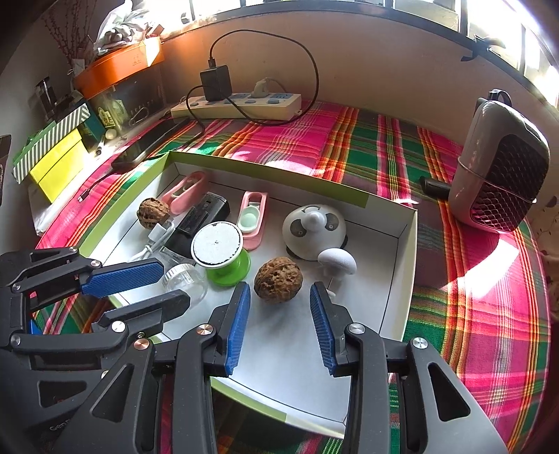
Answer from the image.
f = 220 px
The walnut at (278, 281) is roughly 3 cm across.
The picture puts the walnut at (278, 281) at a depth of 12 cm.
